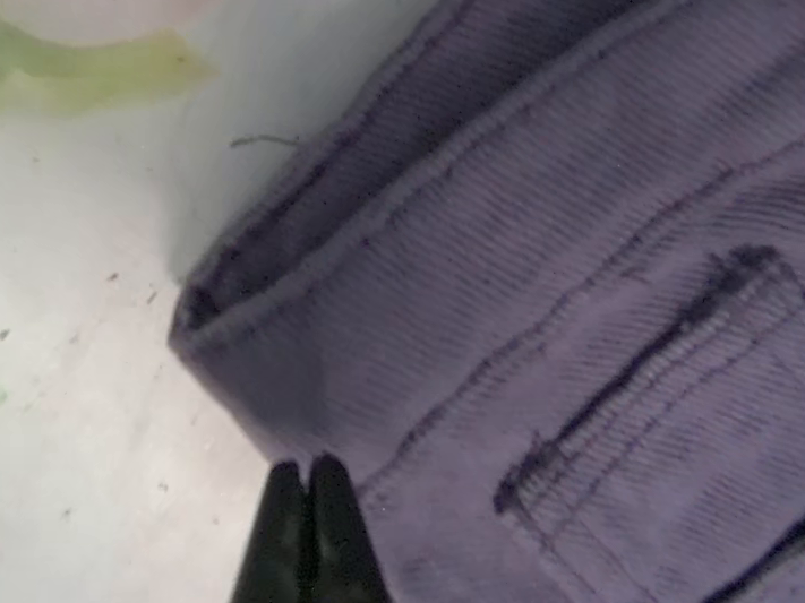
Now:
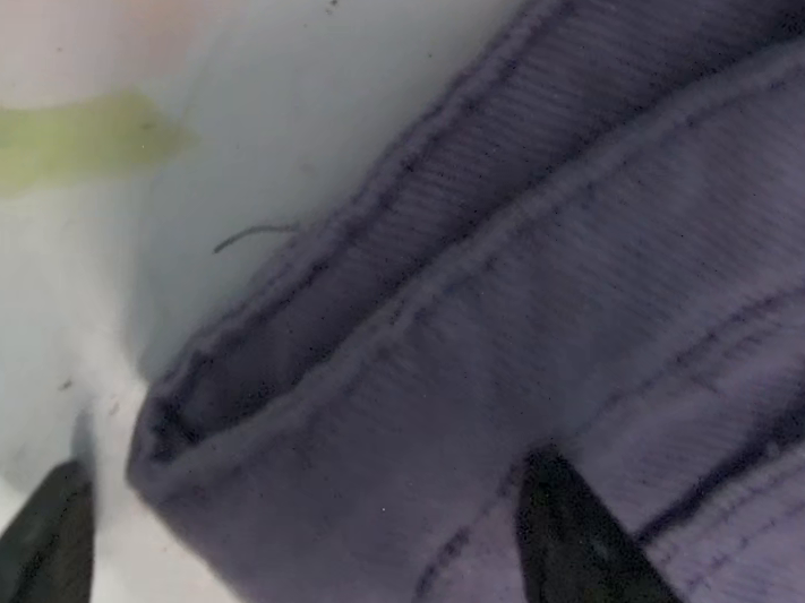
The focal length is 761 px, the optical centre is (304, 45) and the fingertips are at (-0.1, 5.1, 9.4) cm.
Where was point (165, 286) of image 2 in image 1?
[196, 191]
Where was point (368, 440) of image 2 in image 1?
[359, 300]
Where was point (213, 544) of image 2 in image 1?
[234, 393]
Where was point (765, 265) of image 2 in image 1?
[670, 169]
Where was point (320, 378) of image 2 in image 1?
[317, 259]
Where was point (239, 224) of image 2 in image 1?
[252, 133]
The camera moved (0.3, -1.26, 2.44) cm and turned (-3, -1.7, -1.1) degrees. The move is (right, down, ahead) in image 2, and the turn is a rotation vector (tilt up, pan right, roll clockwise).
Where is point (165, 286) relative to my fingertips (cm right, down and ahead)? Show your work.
Match in image 1: (196, 191)
Lens distortion: small
Without the rotation = (196, 191) rotated by (3, 1.7, 1.1) degrees = (217, 148)
Parallax in y = 148 - 286 = -138 px
Pixels from centre = 148 - 45 = 103 px
Depth = (focal length × move down - pixels from centre × move ahead) / parallax = (761 × (-1.26) - 103 × 2.44) / (-138) = (-958.86 - 251.32) / (-138) = -1210.18 / (-138) = 8.8 cm
Right of the camera ≈ -1.6 cm
Down from the camera ≈ 2.6 cm
Offset = (right, down, depth) - fingertips = (-1.6, 2.6, 8.8) - (-0.1, 5.1, 9.4) = (-1.5, -2.5, -0.6) cm
If I closed now, would that point be between the fingertips? no
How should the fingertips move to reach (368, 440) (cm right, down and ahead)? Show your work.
Match in image 1: (359, 300)
Lens distortion: small
Without the rotation = (359, 300) rotated by (3, 1.7, 1.1) degrees = (376, 258)
Parallax in y = 258 - 440 = -182 px
Pixels from centre = 258 - 45 = 213 px
Depth = (focal length × move down - pixels from centre × move ahead) / parallax = (761 × (-1.26) - 213 × 2.44) / (-182) = (-958.86 - 519.72) / (-182) = -1478.58 / (-182) = 8.1 cm
Right of the camera ≈ 0.7 cm
Down from the camera ≈ 3.9 cm
Offset = (right, down, depth) - fingertips = (0.7, 3.9, 8.1) - (-0.1, 5.1, 9.4) = (0.8, -1.2, -1.3) cm
If I closed now, would that point be between the fingertips? maybe
